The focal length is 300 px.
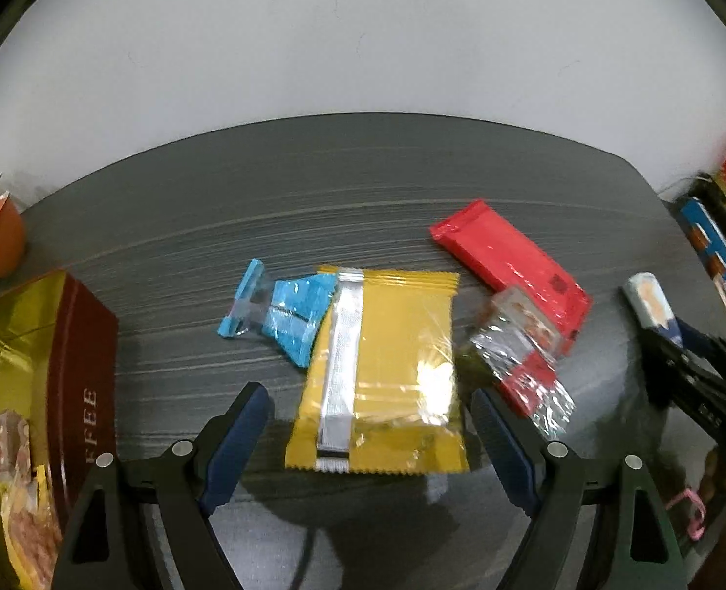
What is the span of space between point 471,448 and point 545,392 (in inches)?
1.79

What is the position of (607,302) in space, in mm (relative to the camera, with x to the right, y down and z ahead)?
(183, 4, 173)

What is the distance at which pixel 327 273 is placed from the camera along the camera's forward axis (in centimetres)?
14.3

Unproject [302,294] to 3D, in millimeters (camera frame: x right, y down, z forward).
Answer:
(-27, 0, 134)

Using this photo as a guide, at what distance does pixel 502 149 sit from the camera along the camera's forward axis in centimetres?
26.4

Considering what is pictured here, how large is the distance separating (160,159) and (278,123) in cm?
12.8

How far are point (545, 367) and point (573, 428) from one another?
0.064m

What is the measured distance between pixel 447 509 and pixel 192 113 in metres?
0.382

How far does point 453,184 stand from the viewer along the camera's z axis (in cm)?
22.1

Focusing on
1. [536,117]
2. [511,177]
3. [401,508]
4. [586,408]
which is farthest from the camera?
[536,117]

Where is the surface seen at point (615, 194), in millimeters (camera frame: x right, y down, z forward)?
(312, -128, 262)

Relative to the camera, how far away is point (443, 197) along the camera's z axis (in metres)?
0.210

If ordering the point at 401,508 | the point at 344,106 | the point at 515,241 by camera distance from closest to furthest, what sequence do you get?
the point at 401,508, the point at 515,241, the point at 344,106

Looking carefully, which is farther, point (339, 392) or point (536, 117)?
point (536, 117)

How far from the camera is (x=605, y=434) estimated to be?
0.404 feet

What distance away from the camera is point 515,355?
0.110 m

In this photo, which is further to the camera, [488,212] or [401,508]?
[488,212]

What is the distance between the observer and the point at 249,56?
0.206m

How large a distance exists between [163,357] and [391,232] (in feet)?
0.506

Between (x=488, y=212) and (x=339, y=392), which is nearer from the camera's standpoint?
(x=339, y=392)

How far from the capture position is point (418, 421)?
110mm

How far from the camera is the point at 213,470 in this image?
6.3 centimetres

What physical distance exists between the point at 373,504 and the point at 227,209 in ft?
0.657
